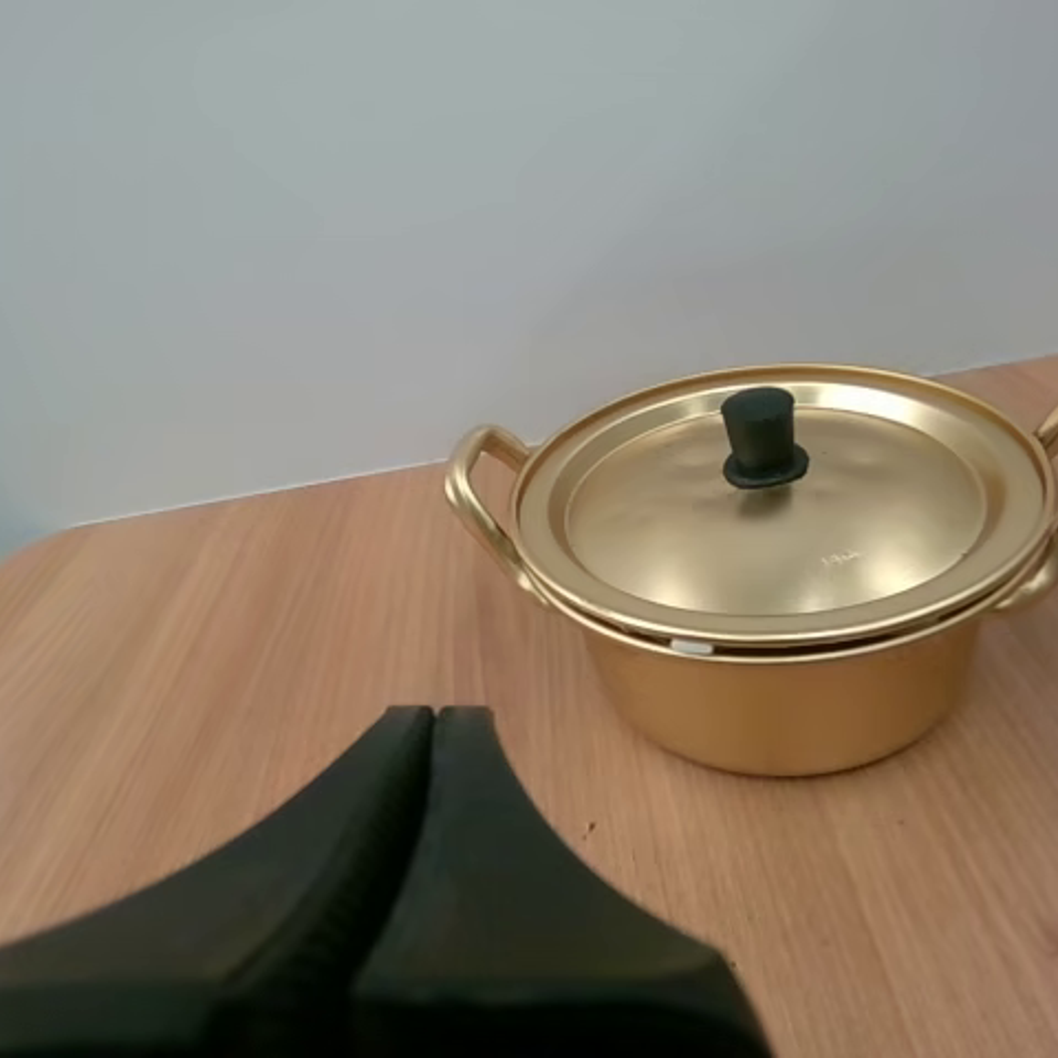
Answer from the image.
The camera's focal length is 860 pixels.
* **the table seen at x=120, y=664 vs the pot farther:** the table
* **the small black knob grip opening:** 0.02m
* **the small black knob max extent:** 0.03m
